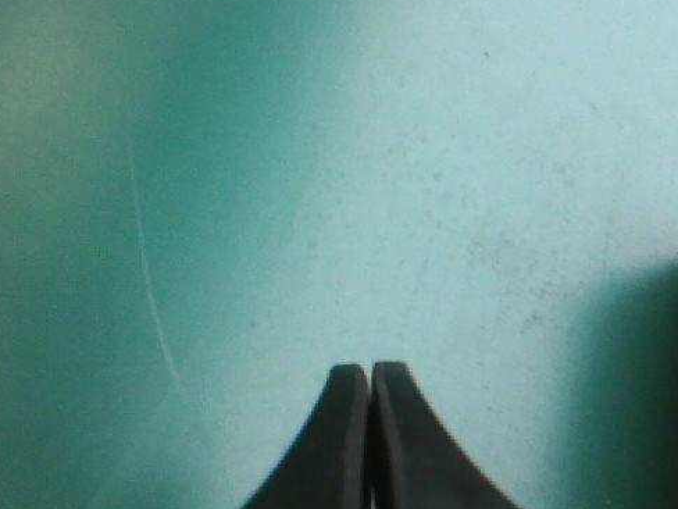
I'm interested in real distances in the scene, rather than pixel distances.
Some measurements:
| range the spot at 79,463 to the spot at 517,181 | 9.0 inches |
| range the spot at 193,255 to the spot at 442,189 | 4.7 inches |
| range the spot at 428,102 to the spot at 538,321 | 4.7 inches |
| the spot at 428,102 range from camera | 13.3 inches |
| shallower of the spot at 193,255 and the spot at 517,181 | the spot at 193,255 |
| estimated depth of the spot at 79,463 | 9.3 inches |
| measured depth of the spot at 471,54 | 14.1 inches |
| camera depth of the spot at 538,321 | 12.3 inches |
